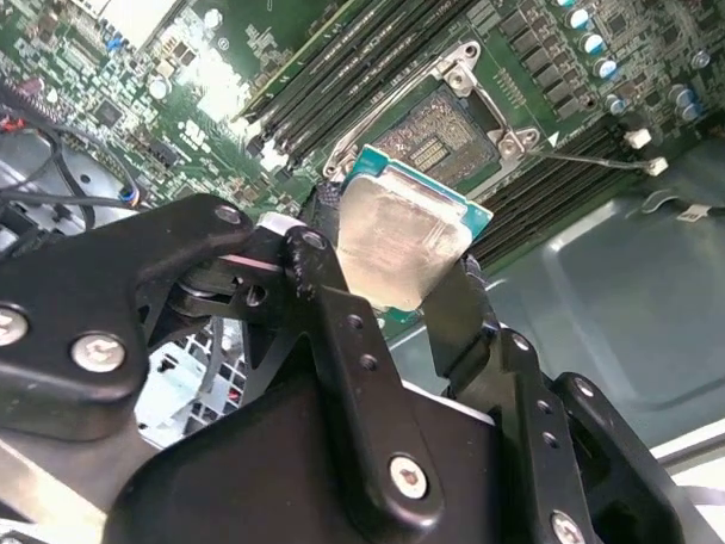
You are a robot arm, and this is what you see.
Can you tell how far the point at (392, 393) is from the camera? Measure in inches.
Roughly 3.0 in
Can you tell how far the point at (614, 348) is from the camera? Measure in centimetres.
Roughly 21.4 cm
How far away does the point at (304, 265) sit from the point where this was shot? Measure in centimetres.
Roughly 10.2 cm
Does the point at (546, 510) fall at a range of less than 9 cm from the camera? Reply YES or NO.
YES
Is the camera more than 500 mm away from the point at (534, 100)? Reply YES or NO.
NO
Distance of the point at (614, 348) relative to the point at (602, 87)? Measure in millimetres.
Roughly 130 mm
